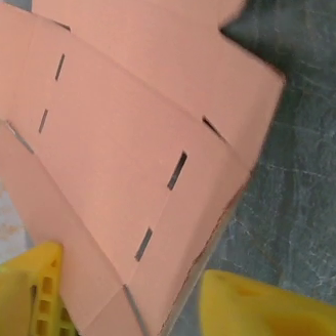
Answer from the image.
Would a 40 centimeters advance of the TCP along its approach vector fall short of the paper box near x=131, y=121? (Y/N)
N
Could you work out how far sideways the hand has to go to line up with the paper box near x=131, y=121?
0.9 centimeters right
